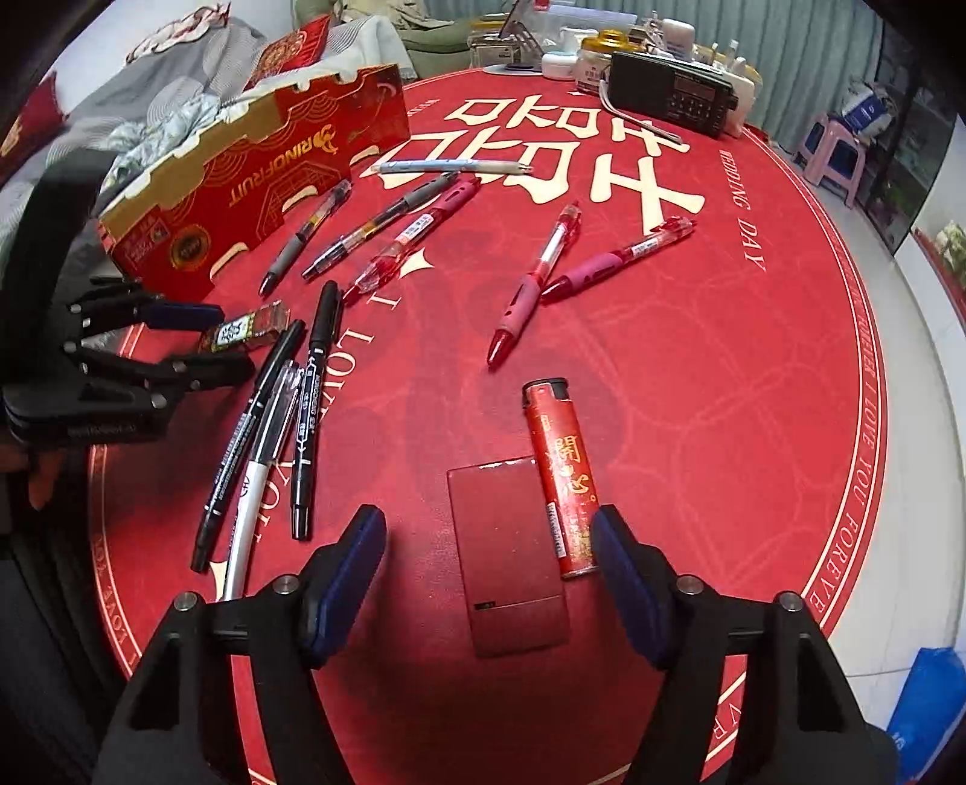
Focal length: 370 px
* **grip width for the red case @ (508, 563) (m):** 0.032
* **closer to viewer the red case @ (508, 563) vs the cardboard box @ (216, 197):** red case
* **the cardboard box @ (216, 197) distance from the red case @ (508, 563) (m):** 0.293
